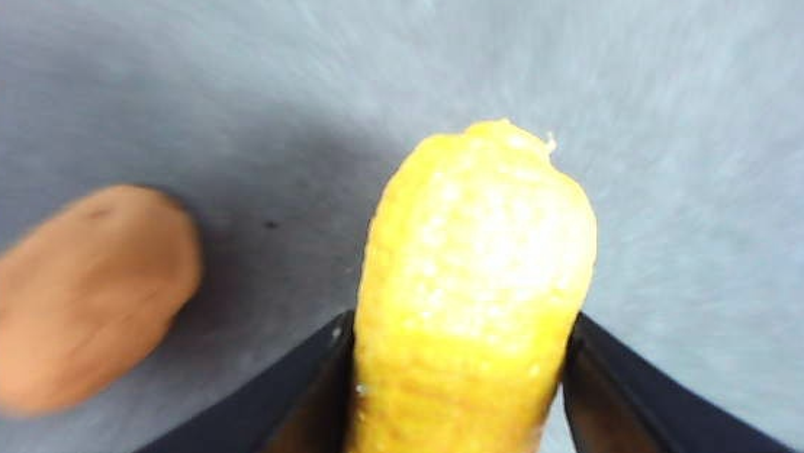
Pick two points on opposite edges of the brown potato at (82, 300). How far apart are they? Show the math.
Real span ≈ 6.0 cm
Opposite edges: (30, 231), (131, 366)
Apparent span = √((131 − 30)² + (366 − 231)²) = 169 px
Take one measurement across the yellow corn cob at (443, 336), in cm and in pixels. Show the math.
Real span ≈ 3.4 cm
Opposite edges: (355, 322), (562, 356)
Apparent span = √((562 − 355)² + (356 − 322)²) = 210 px
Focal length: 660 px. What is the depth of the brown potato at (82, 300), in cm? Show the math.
Depth = focal length × real span / apparent span = 660 × 6.0 / 169 = 23.4 cm
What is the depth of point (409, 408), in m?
0.100
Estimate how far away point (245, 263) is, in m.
0.276
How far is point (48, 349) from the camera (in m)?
0.222
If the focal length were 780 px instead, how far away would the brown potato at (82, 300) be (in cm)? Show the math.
Depth = focal length × real span / apparent span = 780 × 6.0 / 169 = 27.7 cm
